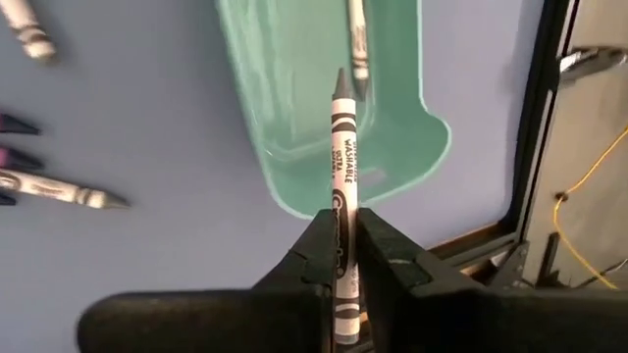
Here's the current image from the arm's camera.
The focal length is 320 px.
Input: Estimate how far from the lens the grey crayon at (341,137) is. Measure in cm. Tell me briefly.
Output: It's about 11.0 cm away.
Input: From this vantage point, how far off is the teal tray at (293,117) in cm? Tell me briefly.
Output: 19.1 cm, roughly.
Input: Please tell me the depth of point (435,142) as seen from the camera. Measure in cm. Tell me briefly.
Output: Around 17.6 cm.
Input: Hey, which is nearer the camera, point (569,92) or point (78,175)? Tell me briefly.
Output: Looks like point (78,175).
Input: Determine whether point (383,334) is located at a distance greater than 4 cm from the camera. Reply YES or NO.
Output: YES.
Input: Camera-wise, point (252,270) or point (146,251), which is closer? Tell me briefly.
Output: That's point (146,251).
Input: Report the point-to-point distance between the grey crayon at (341,137) and the teal tray at (293,117). Measure in cm. Tell me briefly.
Output: Somewhere around 8.6 cm.
